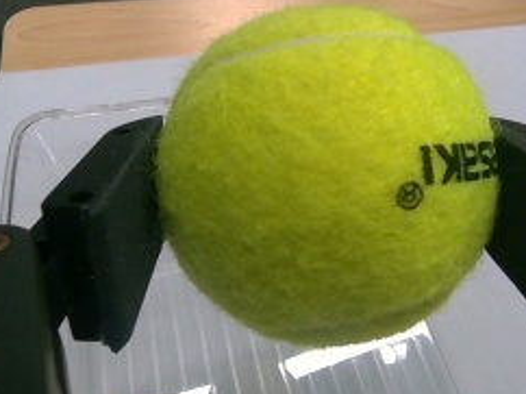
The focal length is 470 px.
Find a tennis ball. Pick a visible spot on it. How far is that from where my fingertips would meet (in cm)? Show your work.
Where the fingertips would meet: pixel (312, 171), depth ≈ 10.8 cm
Tennis ball: pixel (327, 181), depth ≈ 7.8 cm
Forward = object depth − fingertip depth = 7.8 − 10.8 = -3.0 cm
Right of the fingertips ≈ 0.1 cm
Down from the fingertips ≈ 0.3 cm
Distance = √(forward² + right² + down²) = √((-3.0)² + 0.1² + 0.3²) = 3.0 cm
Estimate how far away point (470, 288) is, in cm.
23.3
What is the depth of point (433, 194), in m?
0.082
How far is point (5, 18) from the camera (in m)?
1.343
